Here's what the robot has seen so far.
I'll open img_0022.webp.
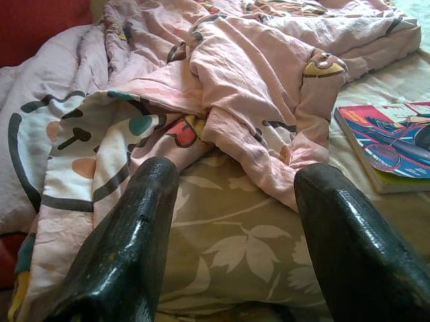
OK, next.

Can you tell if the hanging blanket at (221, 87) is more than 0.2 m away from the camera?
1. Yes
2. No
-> 1
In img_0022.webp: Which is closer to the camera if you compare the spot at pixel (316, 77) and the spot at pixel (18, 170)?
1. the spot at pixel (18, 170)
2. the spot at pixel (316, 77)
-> 1
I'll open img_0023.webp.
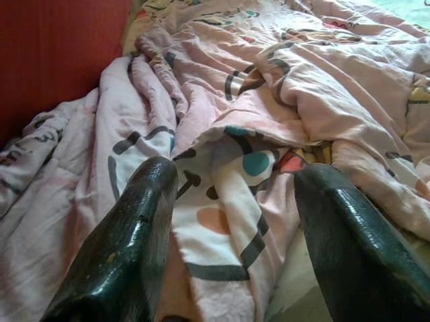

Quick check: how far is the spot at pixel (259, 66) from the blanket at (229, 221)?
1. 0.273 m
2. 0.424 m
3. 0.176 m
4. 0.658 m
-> 1
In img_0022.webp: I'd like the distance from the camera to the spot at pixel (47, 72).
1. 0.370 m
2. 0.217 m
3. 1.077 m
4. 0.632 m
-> 1
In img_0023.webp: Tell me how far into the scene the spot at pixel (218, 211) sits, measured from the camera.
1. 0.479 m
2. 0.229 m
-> 2
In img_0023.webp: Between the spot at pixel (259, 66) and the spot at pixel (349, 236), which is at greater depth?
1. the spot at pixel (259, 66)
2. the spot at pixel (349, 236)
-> 1
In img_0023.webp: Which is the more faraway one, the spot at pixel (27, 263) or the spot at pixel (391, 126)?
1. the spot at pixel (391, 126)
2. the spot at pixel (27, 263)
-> 1
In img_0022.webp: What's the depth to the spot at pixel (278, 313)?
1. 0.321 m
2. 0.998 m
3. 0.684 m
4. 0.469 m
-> 1
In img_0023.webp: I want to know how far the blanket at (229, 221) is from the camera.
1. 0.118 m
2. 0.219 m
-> 2
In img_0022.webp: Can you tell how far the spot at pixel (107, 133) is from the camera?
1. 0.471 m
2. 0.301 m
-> 2
